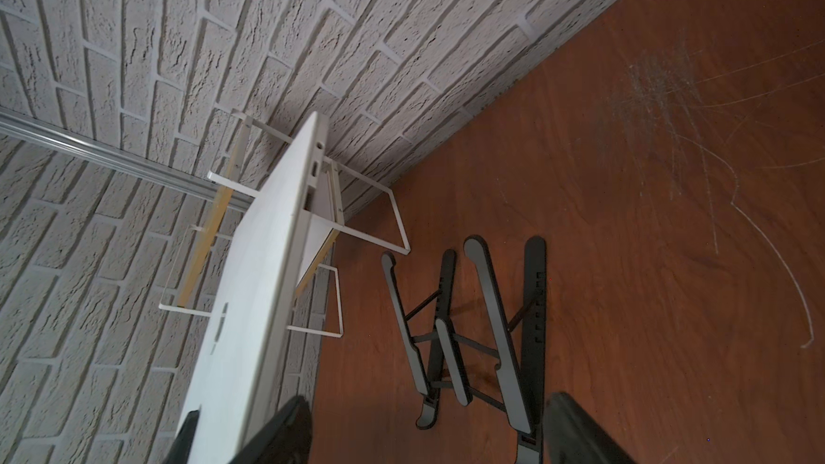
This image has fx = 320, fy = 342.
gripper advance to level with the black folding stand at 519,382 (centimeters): 17.5
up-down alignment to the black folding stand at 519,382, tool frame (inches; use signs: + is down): 7.8
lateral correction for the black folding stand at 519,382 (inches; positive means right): 3.7
